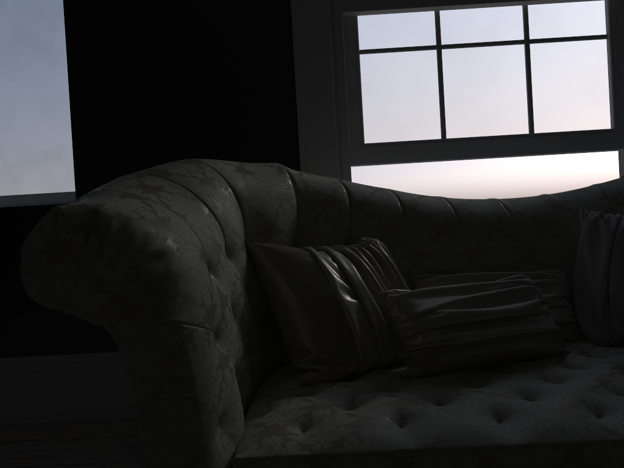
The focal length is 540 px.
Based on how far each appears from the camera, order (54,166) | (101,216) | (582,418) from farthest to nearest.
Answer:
(54,166) > (582,418) > (101,216)

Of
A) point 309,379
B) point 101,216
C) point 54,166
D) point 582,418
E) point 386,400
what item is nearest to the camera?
point 101,216

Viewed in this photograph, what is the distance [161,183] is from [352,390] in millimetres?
734

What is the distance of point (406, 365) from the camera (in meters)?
1.58

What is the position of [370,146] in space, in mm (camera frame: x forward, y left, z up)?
(2624, -283, 477)

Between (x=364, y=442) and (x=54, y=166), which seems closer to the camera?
(x=364, y=442)

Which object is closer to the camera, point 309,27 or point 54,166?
point 309,27

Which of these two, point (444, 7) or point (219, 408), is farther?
point (444, 7)

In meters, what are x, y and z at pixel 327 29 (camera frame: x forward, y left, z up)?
(2.53, -0.07, 1.01)

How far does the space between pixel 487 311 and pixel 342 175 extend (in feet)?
4.12

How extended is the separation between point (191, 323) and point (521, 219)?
1435 mm

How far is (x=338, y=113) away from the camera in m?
2.59

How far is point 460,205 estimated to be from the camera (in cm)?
209

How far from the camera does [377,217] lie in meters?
1.99

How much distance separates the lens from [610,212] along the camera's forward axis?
2012 millimetres

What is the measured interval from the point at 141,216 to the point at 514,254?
139cm

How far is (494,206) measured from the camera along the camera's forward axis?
2094 millimetres

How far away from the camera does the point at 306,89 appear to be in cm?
254

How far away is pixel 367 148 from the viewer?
2623 millimetres

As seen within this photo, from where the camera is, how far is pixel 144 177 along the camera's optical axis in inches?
56.8

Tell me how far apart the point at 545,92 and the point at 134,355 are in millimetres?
2377

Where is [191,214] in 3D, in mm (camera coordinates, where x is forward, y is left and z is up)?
(1362, 305, 77)

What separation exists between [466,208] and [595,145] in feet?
3.28
